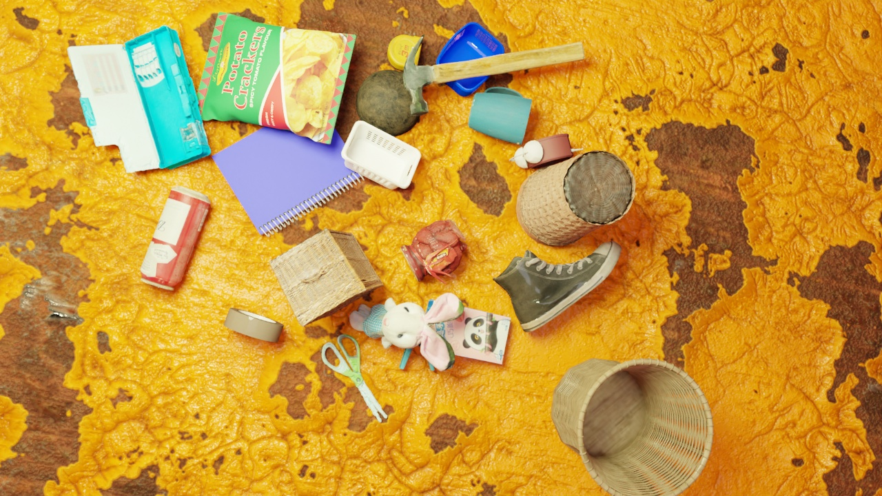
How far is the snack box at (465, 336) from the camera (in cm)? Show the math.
Endpoints: (430, 324), (507, 339)
Physical size ≈ 13.9 cm
Size in pixels = √((507 − 430)² + (339 − 324)²) = 78 px
Focal length ≈ 630 px
Distance from the camera = focal length × physical size ÷ size in pixels = 630 × 13.9 ÷ 78 = 112.3 cm
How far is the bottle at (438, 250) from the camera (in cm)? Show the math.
Endpoints: (409, 265), (464, 237)
Physical size ≈ 10.7 cm
Size in pixels = √((464 − 409)² + (265 − 237)²) = 62 px
Distance from the camera = focal length × physical size ÷ size in pixels = 630 × 10.7 ÷ 62 = 108.7 cm
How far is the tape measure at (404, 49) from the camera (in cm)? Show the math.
Endpoints: (402, 34), (402, 70)
Physical size ≈ 6.5 cm
Size in pixels = 70 − 34 = 36 px
Distance from the camera = focal length × physical size ÷ size in pixels = 630 × 6.5 ÷ 36 = 113.8 cm
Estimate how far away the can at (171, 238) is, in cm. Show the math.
Endpoints: (193, 190), (156, 286)
Physical size ≈ 17.3 cm
Size in pixels = √((193 − 156)² + (286 − 190)²) = 103 px
Distance from the camera = focal length × physical size ÷ size in pixels = 630 × 17.3 ÷ 103 = 105.8 cm
